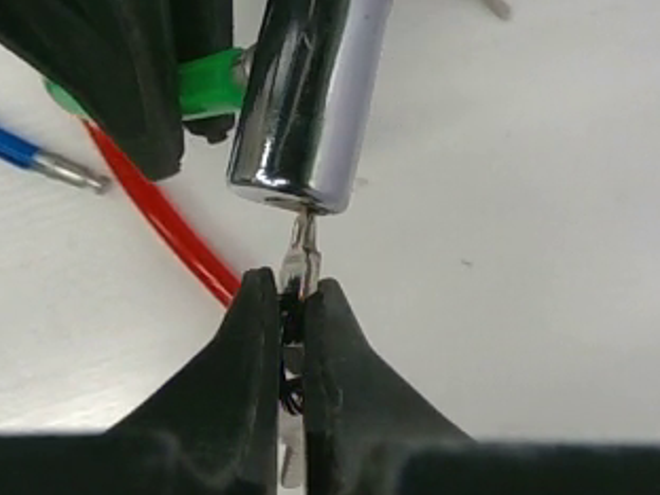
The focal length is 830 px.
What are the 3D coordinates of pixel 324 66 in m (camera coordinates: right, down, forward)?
(-0.001, -0.029, 0.133)

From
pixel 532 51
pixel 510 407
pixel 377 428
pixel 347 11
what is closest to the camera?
pixel 377 428

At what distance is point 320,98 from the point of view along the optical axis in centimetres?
13.3

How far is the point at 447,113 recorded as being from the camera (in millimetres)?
394

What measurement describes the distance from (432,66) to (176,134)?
241 mm

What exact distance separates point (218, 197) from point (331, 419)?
0.972 feet

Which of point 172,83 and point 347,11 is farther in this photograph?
point 172,83

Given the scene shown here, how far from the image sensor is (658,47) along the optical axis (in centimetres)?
41.4

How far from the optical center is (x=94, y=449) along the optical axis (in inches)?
1.38

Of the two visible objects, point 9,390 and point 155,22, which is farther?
point 9,390

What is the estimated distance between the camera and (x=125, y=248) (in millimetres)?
366

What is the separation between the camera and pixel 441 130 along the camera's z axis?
0.393 metres

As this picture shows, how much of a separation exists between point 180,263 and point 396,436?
29.7cm

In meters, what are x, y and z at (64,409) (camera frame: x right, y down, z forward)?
(-0.114, 0.069, 0.354)

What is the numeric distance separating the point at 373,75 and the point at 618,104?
30.1 centimetres

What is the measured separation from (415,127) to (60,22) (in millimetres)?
249

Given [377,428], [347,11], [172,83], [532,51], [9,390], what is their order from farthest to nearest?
1. [532,51]
2. [9,390]
3. [172,83]
4. [347,11]
5. [377,428]

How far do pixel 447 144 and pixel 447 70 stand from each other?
0.037 m

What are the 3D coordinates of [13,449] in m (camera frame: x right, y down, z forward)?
(-0.013, 0.008, 0.035)

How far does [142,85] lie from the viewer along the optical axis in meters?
0.165

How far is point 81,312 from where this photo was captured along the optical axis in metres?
0.360

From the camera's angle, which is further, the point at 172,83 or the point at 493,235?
the point at 493,235

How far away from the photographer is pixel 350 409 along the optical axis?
0.288ft
